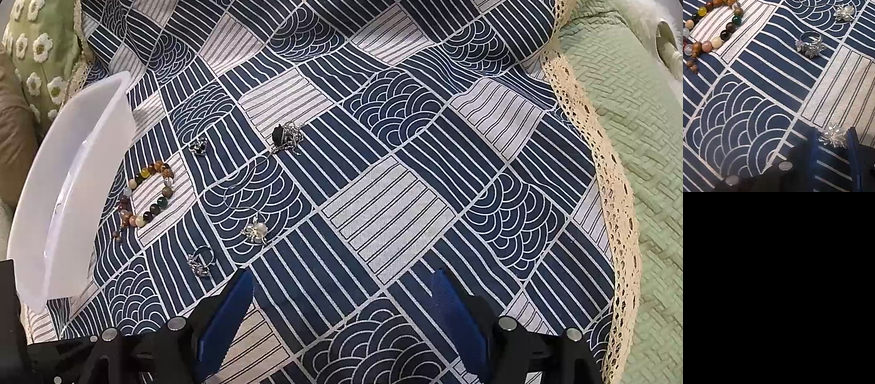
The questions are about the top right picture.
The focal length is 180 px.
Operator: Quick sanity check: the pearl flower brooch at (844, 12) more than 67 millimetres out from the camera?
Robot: yes
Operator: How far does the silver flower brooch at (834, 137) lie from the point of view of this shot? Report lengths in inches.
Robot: 4.7 inches
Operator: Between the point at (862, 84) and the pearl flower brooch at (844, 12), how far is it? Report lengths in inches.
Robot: 2.8 inches
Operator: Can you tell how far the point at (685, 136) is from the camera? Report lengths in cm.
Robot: 13.1 centimetres
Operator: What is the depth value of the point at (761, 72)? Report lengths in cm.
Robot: 14.0 centimetres
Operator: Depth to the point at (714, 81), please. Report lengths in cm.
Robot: 14.2 centimetres
